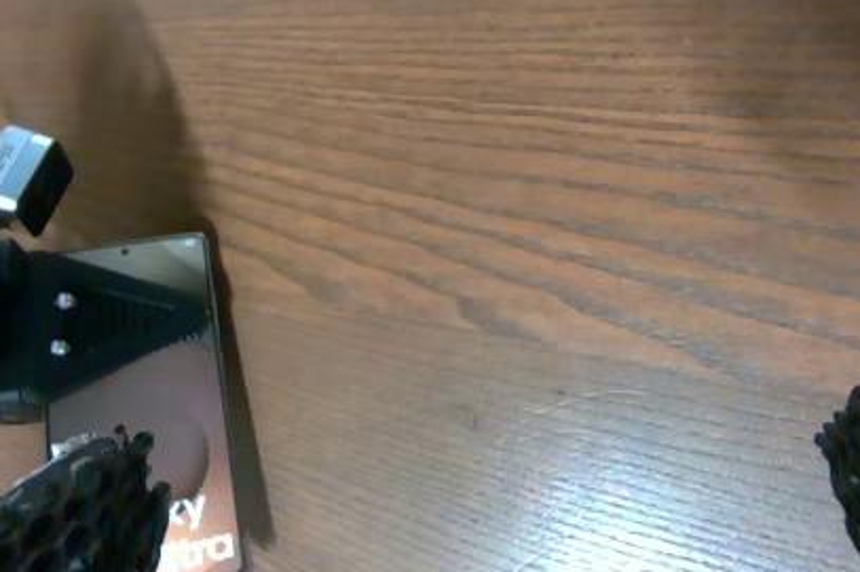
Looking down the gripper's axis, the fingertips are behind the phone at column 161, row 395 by 18.5 centimetres.
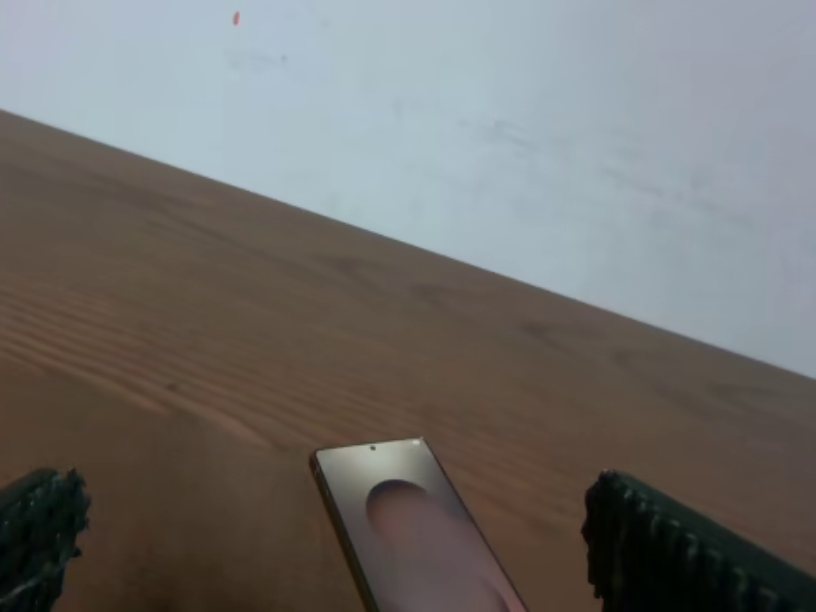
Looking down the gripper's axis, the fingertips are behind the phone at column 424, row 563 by 11.7 centimetres.
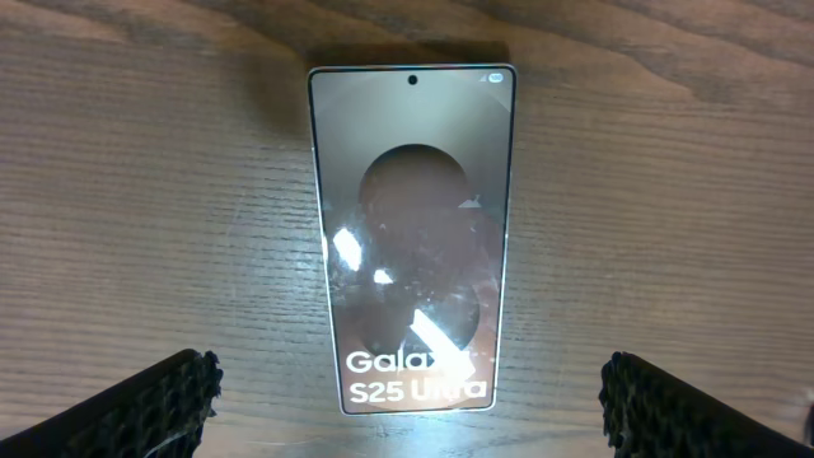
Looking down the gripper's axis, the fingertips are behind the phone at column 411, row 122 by 8.4 centimetres.
